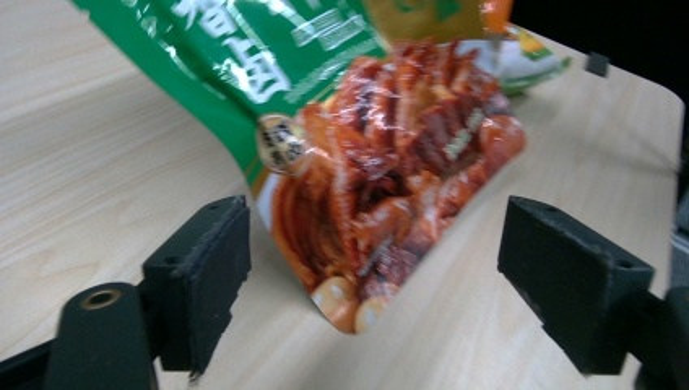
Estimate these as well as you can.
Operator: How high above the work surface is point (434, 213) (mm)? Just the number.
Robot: 23
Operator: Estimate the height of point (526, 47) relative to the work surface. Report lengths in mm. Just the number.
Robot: 49
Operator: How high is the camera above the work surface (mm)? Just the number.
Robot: 160
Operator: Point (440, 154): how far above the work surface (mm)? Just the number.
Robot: 44
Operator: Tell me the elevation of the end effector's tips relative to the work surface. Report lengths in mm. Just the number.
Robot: 69
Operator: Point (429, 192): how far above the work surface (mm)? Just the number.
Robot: 32
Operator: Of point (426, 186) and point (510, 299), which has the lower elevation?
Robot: point (510, 299)
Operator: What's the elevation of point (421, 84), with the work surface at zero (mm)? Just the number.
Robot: 69
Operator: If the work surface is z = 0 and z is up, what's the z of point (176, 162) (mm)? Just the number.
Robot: 0
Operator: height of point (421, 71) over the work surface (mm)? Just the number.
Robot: 72
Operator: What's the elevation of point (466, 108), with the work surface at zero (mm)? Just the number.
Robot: 56
